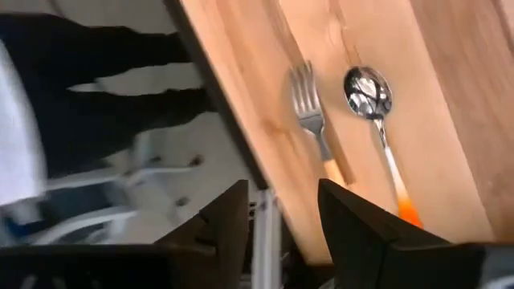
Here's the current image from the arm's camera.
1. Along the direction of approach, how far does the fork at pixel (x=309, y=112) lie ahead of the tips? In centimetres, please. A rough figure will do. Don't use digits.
thirteen centimetres
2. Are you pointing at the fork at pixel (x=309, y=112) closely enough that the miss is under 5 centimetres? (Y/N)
Y
